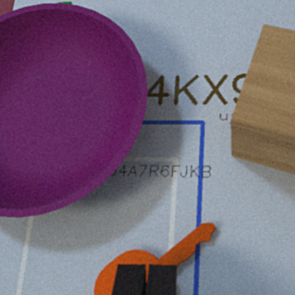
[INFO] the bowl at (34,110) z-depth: 18 cm
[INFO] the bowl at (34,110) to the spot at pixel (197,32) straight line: 8 cm
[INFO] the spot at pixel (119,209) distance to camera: 16 cm
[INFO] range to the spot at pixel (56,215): 16 cm
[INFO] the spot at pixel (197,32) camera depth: 18 cm
